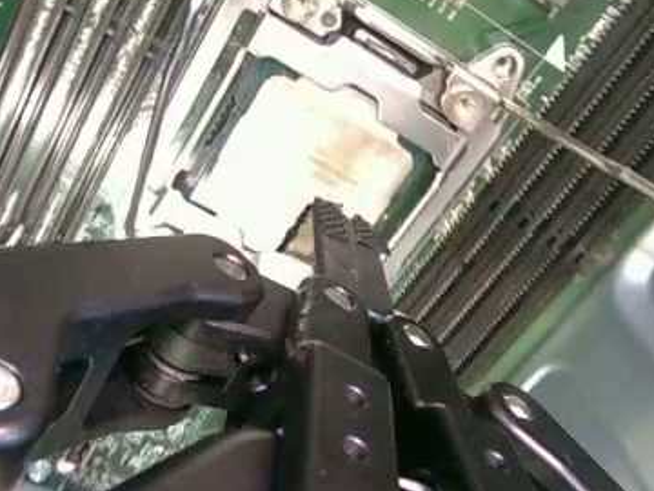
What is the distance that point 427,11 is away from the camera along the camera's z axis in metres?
0.174

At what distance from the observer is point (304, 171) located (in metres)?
0.181

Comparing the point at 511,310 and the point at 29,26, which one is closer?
the point at 29,26

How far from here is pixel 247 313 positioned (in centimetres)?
11.1

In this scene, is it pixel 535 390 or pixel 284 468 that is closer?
pixel 284 468

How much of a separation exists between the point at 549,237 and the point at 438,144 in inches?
1.78

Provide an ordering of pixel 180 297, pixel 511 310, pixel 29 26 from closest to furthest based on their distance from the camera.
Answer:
1. pixel 180 297
2. pixel 29 26
3. pixel 511 310

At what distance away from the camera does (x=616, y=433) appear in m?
0.182

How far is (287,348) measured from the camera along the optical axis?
109 mm

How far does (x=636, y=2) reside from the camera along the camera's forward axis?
0.175 m

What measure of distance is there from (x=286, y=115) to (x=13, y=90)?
66 mm

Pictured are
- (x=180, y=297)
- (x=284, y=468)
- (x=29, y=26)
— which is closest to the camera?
(x=284, y=468)

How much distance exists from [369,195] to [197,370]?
90 millimetres

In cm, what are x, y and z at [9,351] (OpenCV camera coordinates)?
(-3.3, 1.1, 7.2)

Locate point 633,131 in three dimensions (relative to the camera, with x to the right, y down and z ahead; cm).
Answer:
(7.8, -2.9, 19.0)

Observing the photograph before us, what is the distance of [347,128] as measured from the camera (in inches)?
6.99

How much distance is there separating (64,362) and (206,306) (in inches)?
0.95

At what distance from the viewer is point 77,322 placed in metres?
0.083

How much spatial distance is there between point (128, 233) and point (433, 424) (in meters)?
0.117

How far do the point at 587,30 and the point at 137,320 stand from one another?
137mm

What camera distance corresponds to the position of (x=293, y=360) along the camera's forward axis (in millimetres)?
101

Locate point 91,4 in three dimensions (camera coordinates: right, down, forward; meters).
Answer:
(-0.054, -0.055, 0.164)

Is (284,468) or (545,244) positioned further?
(545,244)
